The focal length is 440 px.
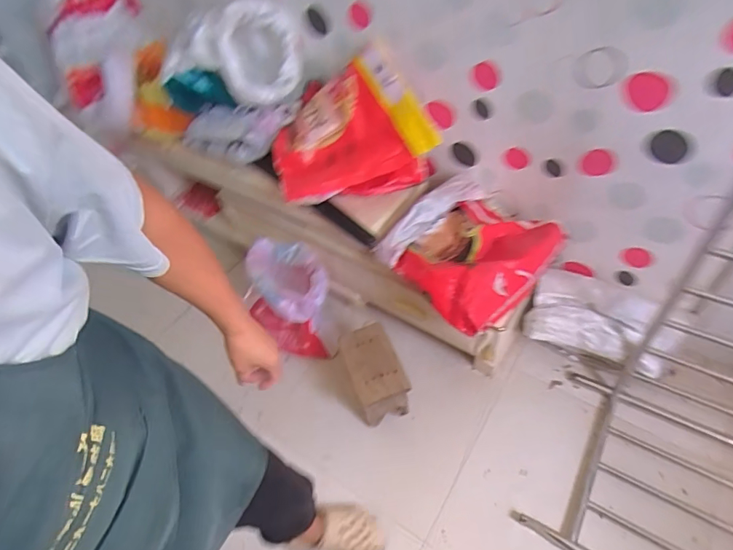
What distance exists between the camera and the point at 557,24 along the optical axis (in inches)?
44.56

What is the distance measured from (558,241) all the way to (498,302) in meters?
0.261

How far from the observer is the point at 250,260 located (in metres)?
1.600

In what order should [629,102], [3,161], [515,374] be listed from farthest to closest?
[515,374] > [629,102] > [3,161]

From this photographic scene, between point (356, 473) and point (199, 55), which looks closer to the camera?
point (356, 473)

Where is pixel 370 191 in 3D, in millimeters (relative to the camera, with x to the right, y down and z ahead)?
(11, -246, 1309)

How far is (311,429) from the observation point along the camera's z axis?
1346mm

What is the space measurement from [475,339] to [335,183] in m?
0.612

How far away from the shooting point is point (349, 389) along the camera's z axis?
1.408 m

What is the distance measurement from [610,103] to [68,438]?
1.210 metres

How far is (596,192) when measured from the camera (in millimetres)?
1240

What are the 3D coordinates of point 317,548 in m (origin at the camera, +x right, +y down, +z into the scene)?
(-0.125, 0.692, 1.133)

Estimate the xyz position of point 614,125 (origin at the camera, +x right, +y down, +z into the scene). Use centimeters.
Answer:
(61.8, -37.1, 109.2)

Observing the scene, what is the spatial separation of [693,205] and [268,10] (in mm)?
1416

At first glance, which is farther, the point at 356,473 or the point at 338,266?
the point at 338,266

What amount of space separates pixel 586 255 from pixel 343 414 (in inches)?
35.90

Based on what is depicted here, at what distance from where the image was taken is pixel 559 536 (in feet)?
3.644

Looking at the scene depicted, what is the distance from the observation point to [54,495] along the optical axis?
318mm

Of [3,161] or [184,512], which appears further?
[184,512]

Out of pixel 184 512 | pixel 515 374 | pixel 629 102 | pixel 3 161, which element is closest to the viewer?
pixel 3 161

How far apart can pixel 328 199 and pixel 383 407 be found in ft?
2.116

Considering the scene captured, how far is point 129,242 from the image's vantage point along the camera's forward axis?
34.3 centimetres

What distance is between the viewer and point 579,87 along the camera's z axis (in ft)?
3.495
